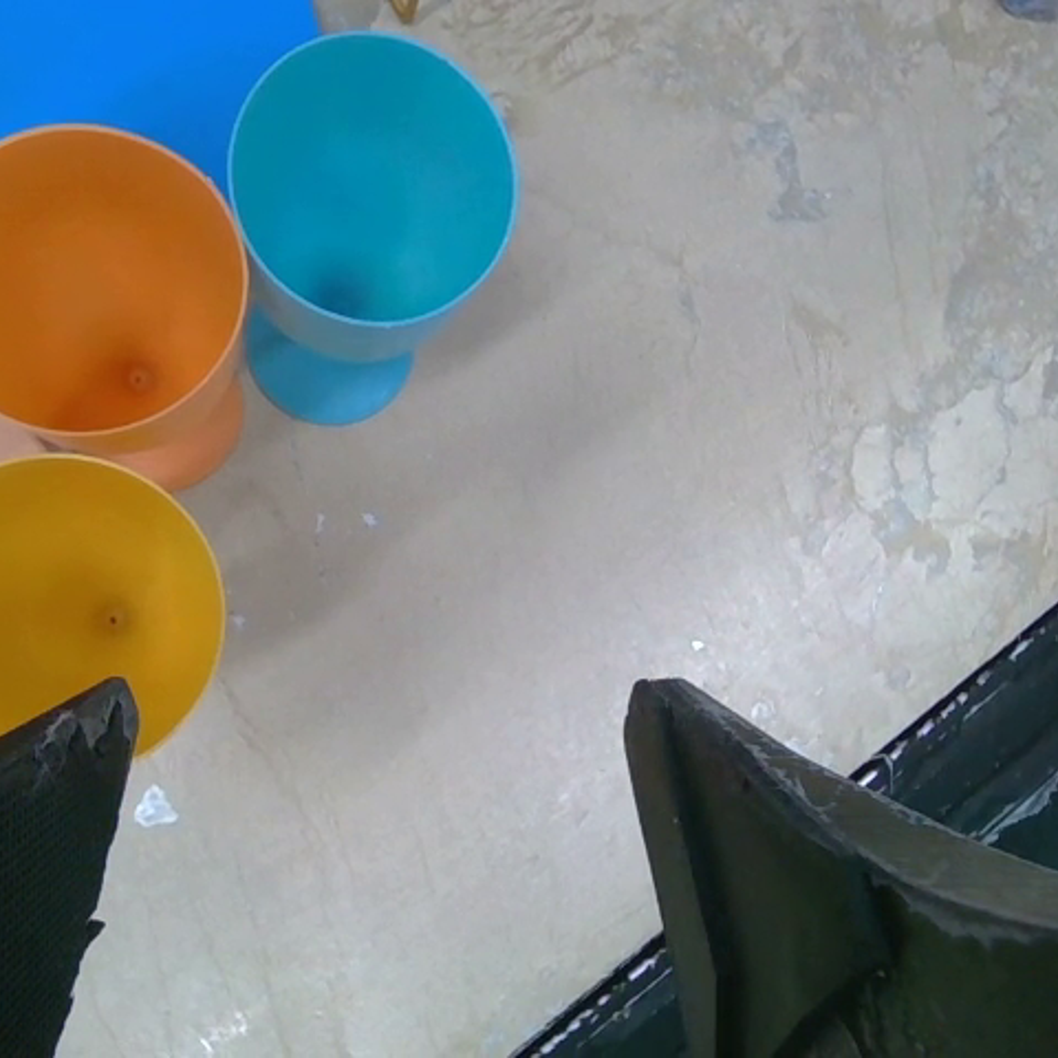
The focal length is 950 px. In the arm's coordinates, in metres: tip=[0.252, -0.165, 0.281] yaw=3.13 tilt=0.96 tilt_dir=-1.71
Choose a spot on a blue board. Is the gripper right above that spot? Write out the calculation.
Blue board: pixel (146, 67)
Spot straight below the gripper: (315, 669)
Gap right in the image ≈ -0.079 m
Gap up in the image ≈ 0.258 m
Image right, in the arm's axes = (cos(yaw), sin(yaw)) = (cos(3.13), sin(3.13)) = (-1.000, 0.012)
Image up, in the arm's axes = (-sin(yaw), cos(yaw)) = (-0.012, -1.000)
Move = gap right · image right + gap up · image up = -0.079 · (-1.000, 0.012) + 0.258 · (-0.012, -1.000) = (0.076, -0.259) m
Goal = tip + move = (0.252, -0.165) + (0.076, -0.259) = (0.328, -0.424) m
Length of the move = √(0.076² + (-0.259)²) = 0.270 m
Lined up (within 0.02 m)? 0.270 ≥ 0.02, so no
